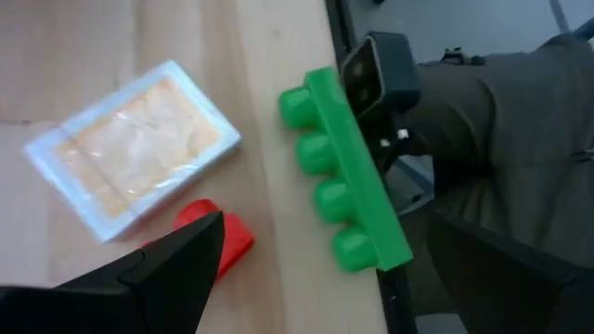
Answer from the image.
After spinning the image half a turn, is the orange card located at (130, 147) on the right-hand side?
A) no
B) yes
B)

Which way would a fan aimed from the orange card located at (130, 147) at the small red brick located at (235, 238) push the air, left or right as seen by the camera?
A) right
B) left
A)

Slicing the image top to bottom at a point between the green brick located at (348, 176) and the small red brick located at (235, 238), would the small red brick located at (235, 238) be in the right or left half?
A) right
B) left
B)

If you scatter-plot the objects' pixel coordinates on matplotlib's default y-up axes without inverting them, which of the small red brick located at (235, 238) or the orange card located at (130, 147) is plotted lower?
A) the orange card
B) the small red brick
A)

